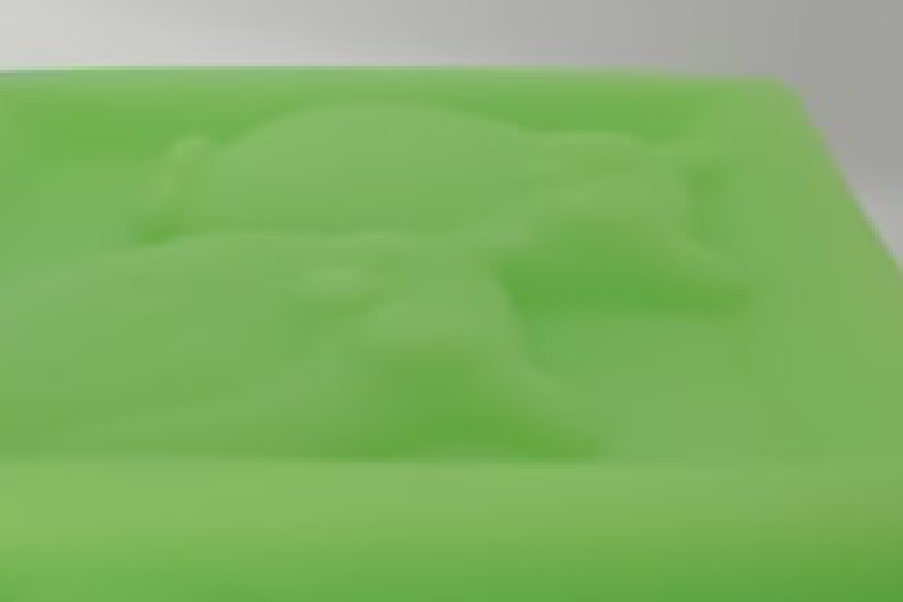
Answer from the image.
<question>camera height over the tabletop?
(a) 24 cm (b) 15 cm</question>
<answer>a</answer>
